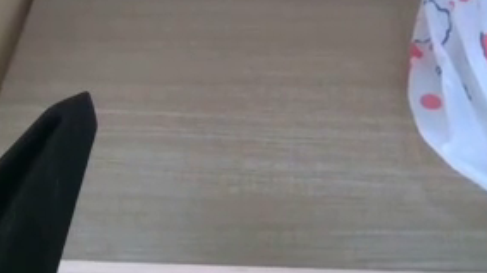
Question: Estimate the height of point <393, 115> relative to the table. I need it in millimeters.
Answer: 0 millimeters.

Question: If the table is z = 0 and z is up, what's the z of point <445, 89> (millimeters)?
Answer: 46 millimeters.

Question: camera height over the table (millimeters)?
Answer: 382 millimeters.

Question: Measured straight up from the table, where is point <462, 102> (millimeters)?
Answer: 48 millimeters.

